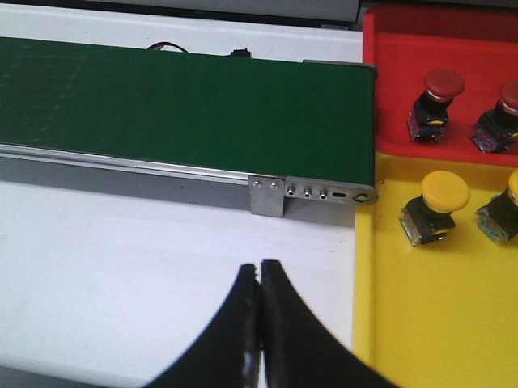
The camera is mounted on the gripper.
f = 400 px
In the photo, compared with the red button at 445,82, is the yellow button at 445,190 down or up? Down.
To get the yellow tray at 435,309 to the horizontal middle of the wrist-camera image, which way does it need to be moved sideways? Left.
Looking at the picture, are the fingertips to the right or to the left of the yellow button at 445,190? Left.
moving the gripper right: does that increase its distance from the red button at 445,82? No.
